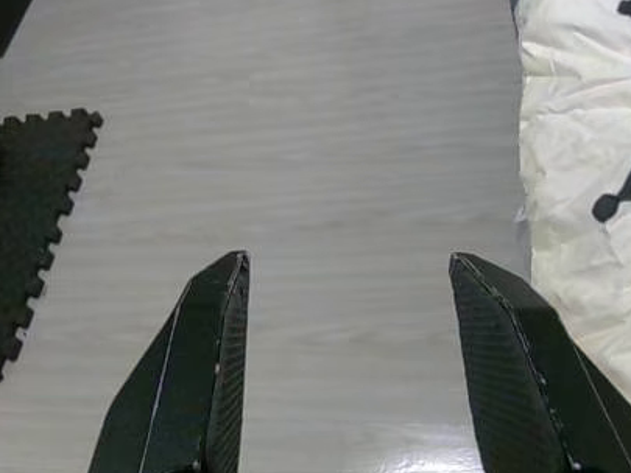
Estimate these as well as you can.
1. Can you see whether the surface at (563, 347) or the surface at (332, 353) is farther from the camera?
the surface at (332, 353)
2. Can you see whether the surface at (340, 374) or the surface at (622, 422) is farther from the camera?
the surface at (340, 374)
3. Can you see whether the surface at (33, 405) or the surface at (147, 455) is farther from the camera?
the surface at (33, 405)
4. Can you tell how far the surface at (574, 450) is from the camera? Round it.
0.07 m
